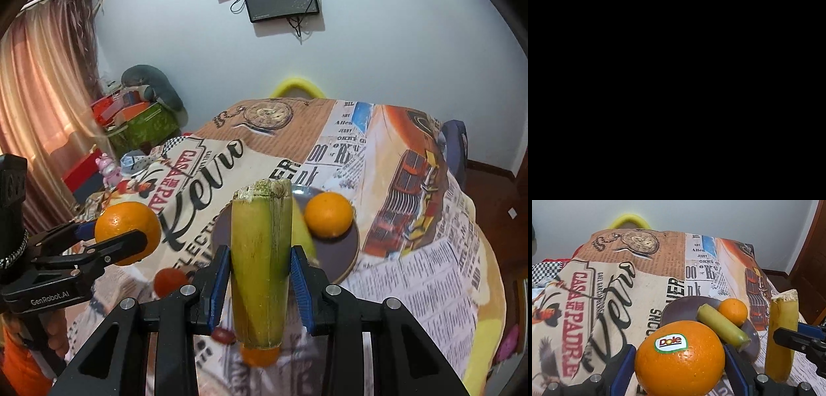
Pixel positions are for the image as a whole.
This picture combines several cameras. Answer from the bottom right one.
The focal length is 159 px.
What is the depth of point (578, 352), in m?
0.213
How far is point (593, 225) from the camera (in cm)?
100.9
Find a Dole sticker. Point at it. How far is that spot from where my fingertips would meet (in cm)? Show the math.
Where the fingertips would meet: pixel (679, 347), depth ≈ 13.1 cm
Dole sticker: pixel (671, 343), depth ≈ 9.2 cm
Forward = object depth - fingertip depth = 9.2 - 13.1 = -3.9 cm
Right of the fingertips ≈ -0.5 cm
Down from the fingertips ≈ -1.2 cm
Total distance = √(forward² + right² + down²) = √((-3.9)² + (-0.5)² + (-1.2)²) = 4.1 cm
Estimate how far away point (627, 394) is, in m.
0.187
